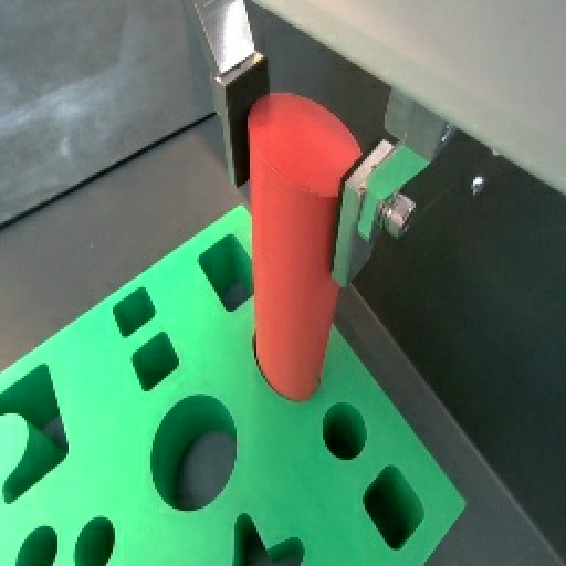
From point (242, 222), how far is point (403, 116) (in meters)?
0.21

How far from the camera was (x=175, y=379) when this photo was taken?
0.23m

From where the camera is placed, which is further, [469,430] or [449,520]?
[469,430]

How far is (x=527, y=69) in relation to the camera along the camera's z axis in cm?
5.7

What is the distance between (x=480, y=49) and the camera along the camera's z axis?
6.1 cm

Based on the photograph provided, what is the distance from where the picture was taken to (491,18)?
2.27 inches

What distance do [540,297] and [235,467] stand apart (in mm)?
192

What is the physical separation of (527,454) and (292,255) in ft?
0.65

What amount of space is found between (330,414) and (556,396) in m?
0.13

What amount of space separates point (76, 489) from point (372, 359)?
0.22 meters

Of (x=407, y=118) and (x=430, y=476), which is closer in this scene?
(x=407, y=118)

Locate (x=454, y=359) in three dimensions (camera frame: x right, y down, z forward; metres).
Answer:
(0.130, 0.042, 0.250)

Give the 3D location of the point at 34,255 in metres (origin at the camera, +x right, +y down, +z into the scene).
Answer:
(-0.259, -0.022, 0.365)

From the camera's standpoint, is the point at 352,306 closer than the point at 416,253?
No

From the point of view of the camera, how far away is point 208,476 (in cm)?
24.9

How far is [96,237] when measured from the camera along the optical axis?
372mm

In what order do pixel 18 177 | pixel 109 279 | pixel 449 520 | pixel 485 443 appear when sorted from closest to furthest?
pixel 449 520 → pixel 485 443 → pixel 109 279 → pixel 18 177

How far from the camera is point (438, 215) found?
238 millimetres

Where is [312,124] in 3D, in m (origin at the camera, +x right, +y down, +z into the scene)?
(0.014, -0.047, 0.136)

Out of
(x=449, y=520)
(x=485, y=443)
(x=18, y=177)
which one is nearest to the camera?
(x=449, y=520)

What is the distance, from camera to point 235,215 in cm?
29.9

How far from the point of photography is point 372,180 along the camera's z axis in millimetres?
108

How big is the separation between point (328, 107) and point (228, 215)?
4.54 inches
